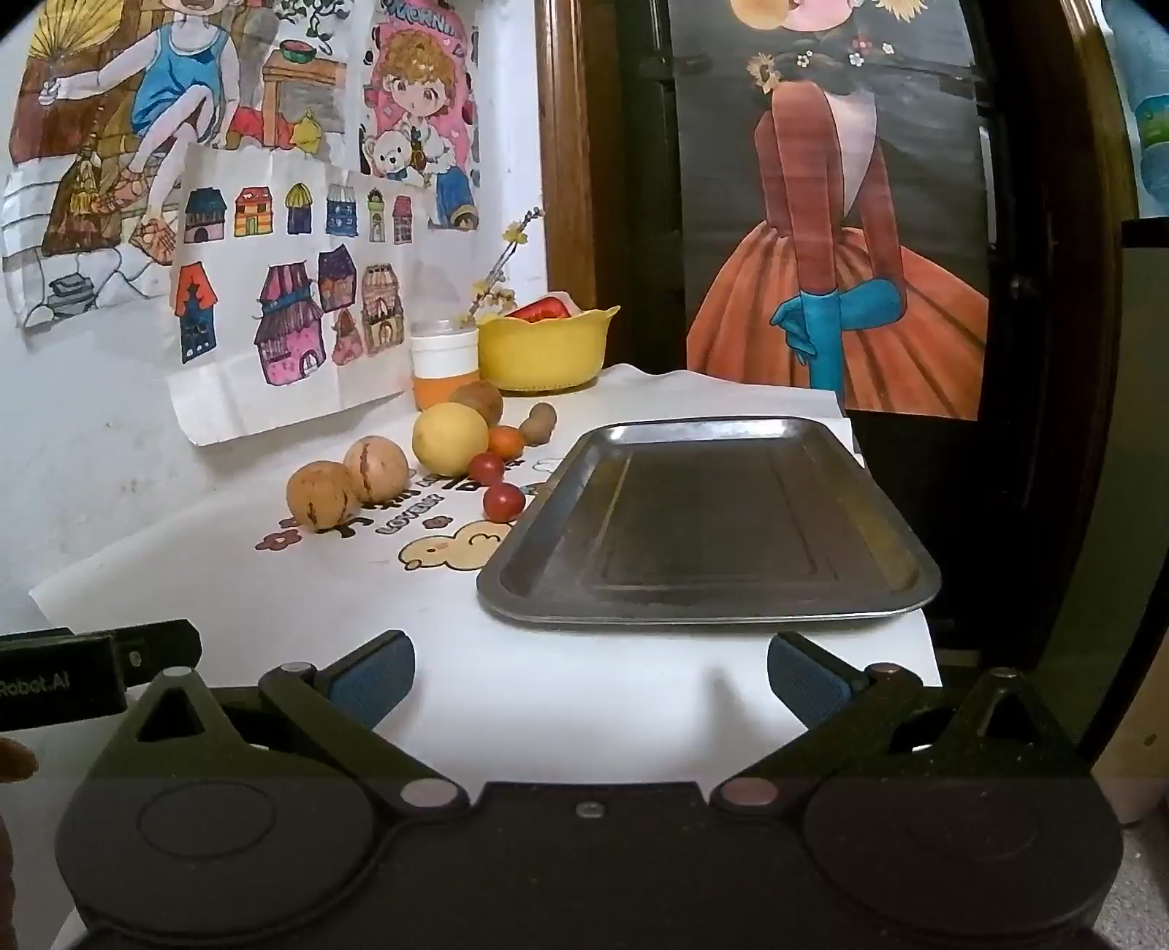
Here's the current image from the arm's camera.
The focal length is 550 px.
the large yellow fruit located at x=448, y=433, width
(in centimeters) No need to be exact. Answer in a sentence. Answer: To grasp the large yellow fruit located at x=448, y=433, the gripper must open about 6 cm.
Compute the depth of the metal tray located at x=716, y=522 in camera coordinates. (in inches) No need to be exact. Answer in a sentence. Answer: Measured from the camera, the metal tray located at x=716, y=522 is 12 in away.
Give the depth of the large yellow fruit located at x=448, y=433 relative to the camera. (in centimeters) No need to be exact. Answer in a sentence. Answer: The distance from the camera to the large yellow fruit located at x=448, y=433 is 39 cm.
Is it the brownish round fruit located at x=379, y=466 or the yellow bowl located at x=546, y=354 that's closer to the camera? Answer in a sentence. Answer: Comparing how far the brownish round fruit located at x=379, y=466 and the yellow bowl located at x=546, y=354 are from the camera, the nearer is the brownish round fruit.
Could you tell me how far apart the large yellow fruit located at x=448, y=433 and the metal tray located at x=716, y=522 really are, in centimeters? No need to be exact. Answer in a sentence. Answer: From the large yellow fruit located at x=448, y=433 to the metal tray located at x=716, y=522 it is 20 cm.
